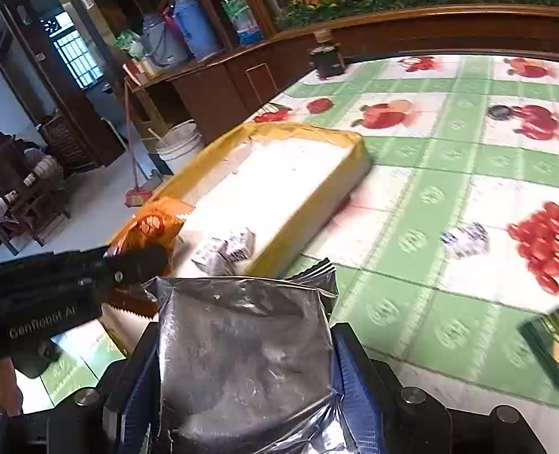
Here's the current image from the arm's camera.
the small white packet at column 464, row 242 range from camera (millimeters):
223
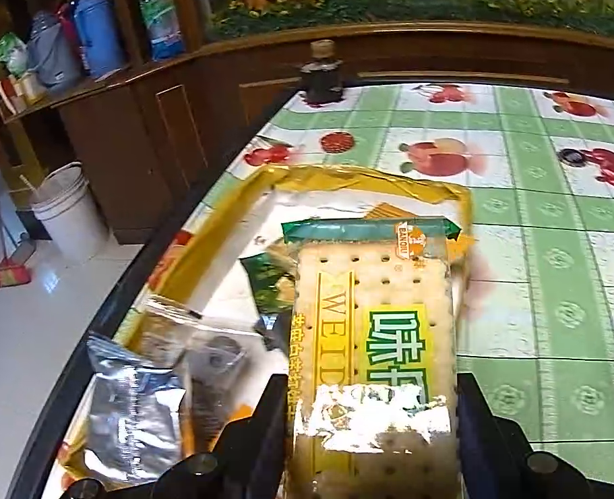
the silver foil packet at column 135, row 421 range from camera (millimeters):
181
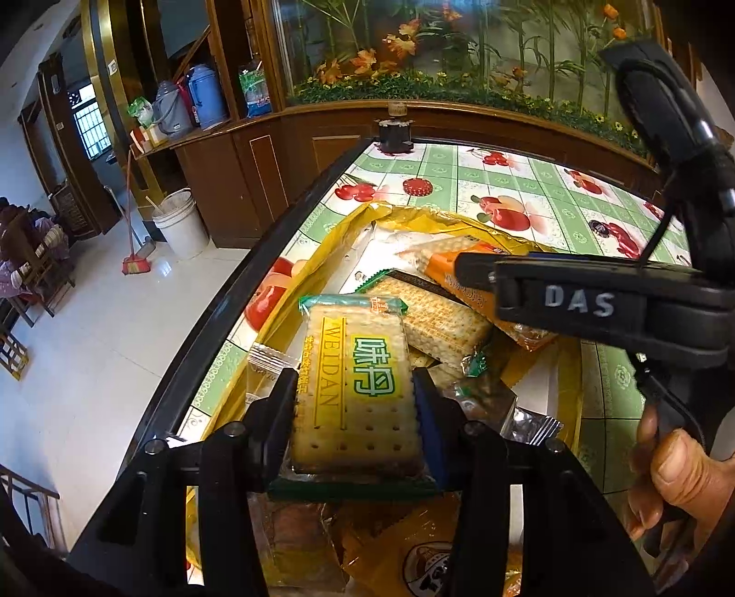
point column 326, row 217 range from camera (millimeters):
308
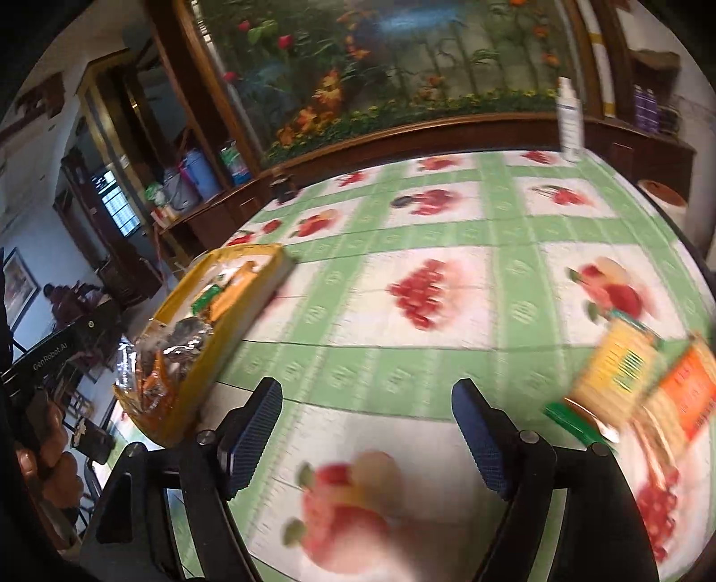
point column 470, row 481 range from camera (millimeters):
132
